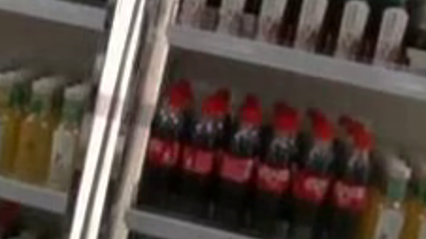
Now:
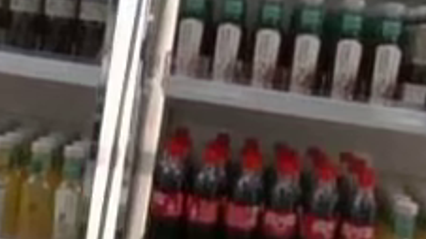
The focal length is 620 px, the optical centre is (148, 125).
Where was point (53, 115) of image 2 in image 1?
[56, 56]
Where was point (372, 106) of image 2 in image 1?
[375, 68]
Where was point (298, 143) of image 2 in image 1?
[298, 103]
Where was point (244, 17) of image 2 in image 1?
out of view
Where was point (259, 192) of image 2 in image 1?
[255, 147]
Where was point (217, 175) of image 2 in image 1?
[215, 128]
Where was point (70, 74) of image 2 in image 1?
[76, 16]
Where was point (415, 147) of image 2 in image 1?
[414, 116]
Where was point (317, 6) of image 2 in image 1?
out of view
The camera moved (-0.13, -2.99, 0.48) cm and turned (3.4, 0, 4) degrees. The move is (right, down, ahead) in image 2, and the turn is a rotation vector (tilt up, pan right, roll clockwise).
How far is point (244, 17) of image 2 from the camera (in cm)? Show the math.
Match in image 1: out of view, so can't triangulate
Estimated depth ~ 119.7 cm
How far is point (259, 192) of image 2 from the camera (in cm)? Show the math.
Match in image 1: (255, 147)
Lens distortion: small
Corrected for the turn = (255, 147) rotated by (-3.4, 0, -4) degrees = (258, 176)
Disparity in y = 176 - 192 = -16 px
Pixels from centre = 176 - 125 = 51 px
Depth = (focal length * move down - pixels from centre * move ahead) / disparity = (620 * (-2.99) - 51 * 0.48) / (-16) = (-1853.8 - 24.48) / (-16) = -1878.28 / (-16) = 117.4 cm
